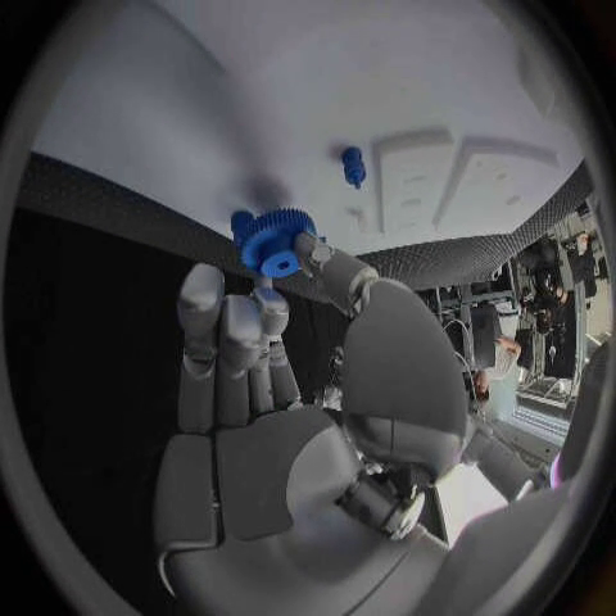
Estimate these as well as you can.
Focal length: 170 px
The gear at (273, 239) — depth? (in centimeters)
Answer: I'd say 11.3 centimeters.
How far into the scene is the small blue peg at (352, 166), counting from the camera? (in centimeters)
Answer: I'd say 9.0 centimeters.
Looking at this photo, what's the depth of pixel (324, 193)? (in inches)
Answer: I'd estimate 5.1 inches.
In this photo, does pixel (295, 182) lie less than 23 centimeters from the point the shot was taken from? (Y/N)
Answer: Y
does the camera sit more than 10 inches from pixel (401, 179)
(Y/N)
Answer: N
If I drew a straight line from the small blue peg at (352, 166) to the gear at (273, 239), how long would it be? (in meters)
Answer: ~0.063 meters
